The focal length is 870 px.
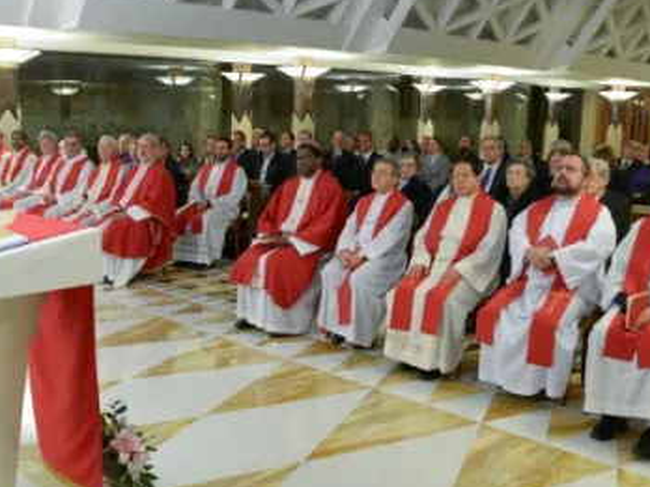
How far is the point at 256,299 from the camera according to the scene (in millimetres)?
6733

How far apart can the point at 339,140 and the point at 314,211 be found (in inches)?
183

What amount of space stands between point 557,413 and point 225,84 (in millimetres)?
12428

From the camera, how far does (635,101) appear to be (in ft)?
72.0

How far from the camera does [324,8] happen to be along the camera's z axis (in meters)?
12.4

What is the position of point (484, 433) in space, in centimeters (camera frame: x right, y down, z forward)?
(86, 102, 463)

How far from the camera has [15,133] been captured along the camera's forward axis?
38.5ft

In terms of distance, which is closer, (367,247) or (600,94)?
(367,247)

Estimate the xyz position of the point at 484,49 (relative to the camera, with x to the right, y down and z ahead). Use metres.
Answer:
(2.70, -3.28, 14.84)

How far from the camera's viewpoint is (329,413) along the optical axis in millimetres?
4870

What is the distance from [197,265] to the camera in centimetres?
975

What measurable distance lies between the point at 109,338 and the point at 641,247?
380 centimetres

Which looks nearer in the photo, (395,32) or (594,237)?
(594,237)

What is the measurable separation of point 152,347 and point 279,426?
187 cm

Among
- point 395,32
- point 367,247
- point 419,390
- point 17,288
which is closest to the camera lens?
point 17,288

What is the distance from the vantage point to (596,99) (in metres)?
22.4

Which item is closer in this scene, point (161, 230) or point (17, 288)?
point (17, 288)

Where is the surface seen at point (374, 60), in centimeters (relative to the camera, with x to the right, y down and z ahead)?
(81, -301, 1442)

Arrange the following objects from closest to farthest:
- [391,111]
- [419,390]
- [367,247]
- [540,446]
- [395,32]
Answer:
[540,446] < [419,390] < [367,247] < [395,32] < [391,111]

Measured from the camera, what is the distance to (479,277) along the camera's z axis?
5698 millimetres

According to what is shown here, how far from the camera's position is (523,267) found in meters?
5.42

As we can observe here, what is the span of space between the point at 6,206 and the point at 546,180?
5.98 metres

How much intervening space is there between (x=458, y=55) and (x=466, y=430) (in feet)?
34.2
